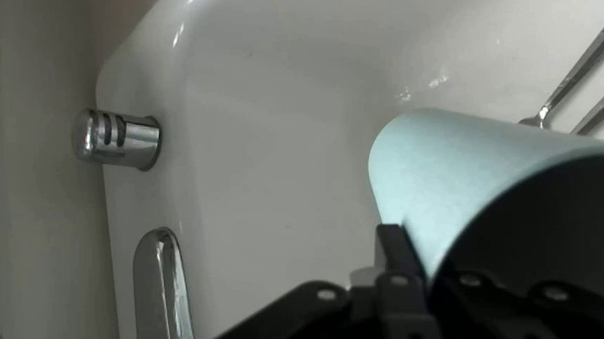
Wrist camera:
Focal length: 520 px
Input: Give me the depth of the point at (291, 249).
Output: 16.6 in.
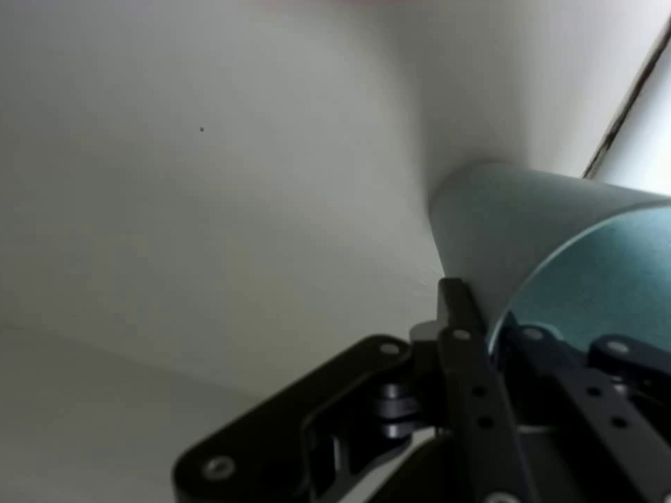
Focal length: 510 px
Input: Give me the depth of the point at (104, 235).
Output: 10.4 in.
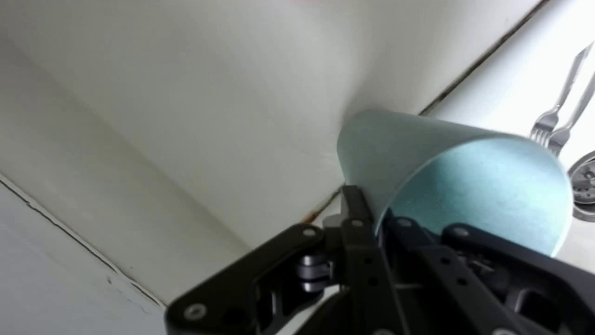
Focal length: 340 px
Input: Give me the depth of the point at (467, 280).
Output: 3.5 in.
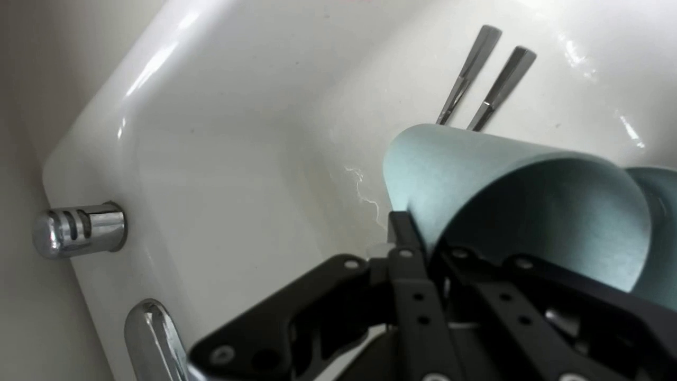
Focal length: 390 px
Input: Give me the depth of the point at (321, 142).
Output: 18.2 in.
